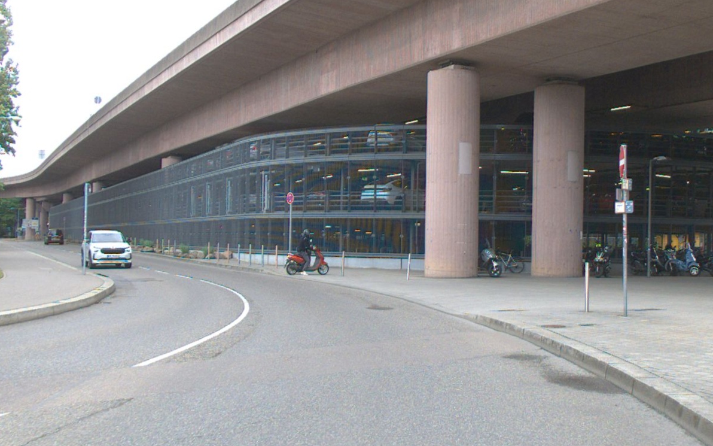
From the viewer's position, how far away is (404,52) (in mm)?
38248

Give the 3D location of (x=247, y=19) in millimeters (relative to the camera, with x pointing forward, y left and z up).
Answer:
(44043, 4935, 8775)

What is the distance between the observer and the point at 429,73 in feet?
119

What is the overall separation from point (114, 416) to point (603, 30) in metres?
24.9

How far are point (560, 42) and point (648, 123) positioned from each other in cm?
2168

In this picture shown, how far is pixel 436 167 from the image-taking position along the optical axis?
117ft

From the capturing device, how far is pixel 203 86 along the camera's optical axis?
195ft

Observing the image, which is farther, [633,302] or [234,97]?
[234,97]

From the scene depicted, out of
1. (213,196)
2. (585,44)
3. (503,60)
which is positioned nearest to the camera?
(585,44)

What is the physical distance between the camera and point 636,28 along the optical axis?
29.4m

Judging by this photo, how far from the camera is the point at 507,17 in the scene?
1238 inches

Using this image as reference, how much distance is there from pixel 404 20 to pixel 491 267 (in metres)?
10.0

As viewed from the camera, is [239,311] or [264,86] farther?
[264,86]

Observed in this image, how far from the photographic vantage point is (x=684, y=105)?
148 feet

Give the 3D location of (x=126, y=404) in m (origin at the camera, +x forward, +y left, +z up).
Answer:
(8.63, 2.03, -1.53)

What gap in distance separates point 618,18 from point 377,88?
1606cm

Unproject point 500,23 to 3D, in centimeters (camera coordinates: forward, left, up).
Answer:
(3173, -478, 629)

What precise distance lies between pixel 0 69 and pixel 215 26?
3211cm

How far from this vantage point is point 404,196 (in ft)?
147

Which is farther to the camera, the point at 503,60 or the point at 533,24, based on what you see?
the point at 503,60

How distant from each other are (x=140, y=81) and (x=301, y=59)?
22.7 metres

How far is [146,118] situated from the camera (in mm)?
76372

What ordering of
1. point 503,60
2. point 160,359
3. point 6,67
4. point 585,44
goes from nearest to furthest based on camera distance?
point 160,359
point 585,44
point 503,60
point 6,67
